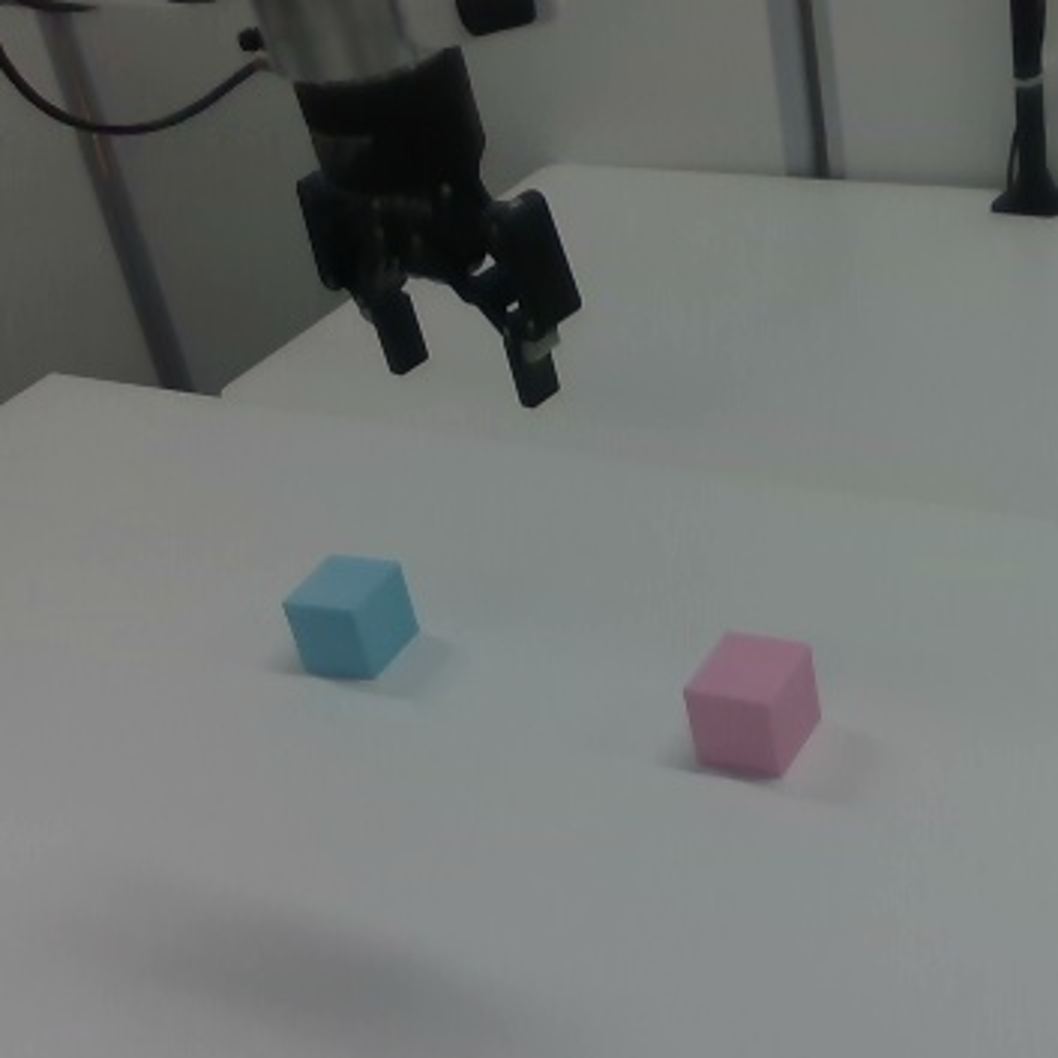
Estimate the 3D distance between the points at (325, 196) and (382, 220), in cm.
4.6
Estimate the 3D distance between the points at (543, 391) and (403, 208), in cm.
10.4
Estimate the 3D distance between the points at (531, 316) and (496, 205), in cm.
5.1
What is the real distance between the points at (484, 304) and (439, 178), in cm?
6.2
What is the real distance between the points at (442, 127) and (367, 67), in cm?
4.5
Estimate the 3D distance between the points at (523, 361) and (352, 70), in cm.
15.3
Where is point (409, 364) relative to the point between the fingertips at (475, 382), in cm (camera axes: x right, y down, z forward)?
-3.7, -1.1, 2.2
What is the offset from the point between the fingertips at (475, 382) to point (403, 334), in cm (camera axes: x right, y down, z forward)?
-3.8, -2.5, 1.4
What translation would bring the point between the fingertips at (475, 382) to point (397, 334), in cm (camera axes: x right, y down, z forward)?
-4.0, -2.5, 1.1
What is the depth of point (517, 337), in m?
0.833
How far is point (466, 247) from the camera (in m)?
0.822
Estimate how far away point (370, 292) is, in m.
0.882
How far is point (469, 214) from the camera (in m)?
0.811
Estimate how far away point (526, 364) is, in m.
0.849
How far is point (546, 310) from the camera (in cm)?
82.1
